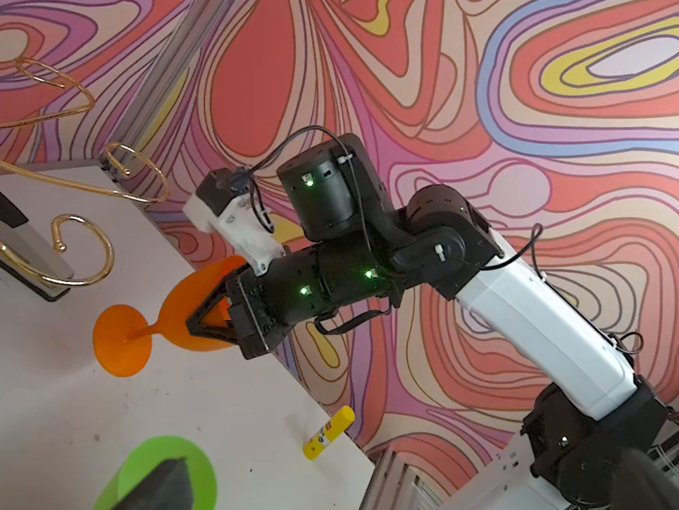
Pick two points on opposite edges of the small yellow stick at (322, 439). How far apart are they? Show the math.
Physical size ≈ 10.4 cm
Edge pixels: (305, 456), (352, 410)
Apparent size = √((352 − 305)² + (456 − 410)²) = 66 px
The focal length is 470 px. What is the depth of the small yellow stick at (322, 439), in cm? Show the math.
Depth = focal length × physical size ÷ apparent size = 470 × 10.4 ÷ 66 = 74.1 cm
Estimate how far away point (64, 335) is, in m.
0.589
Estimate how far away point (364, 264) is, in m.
0.382
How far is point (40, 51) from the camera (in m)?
0.654
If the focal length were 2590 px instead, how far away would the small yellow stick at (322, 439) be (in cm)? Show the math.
Depth = focal length × physical size ÷ apparent size = 2590 × 10.4 ÷ 66 = 408.1 cm
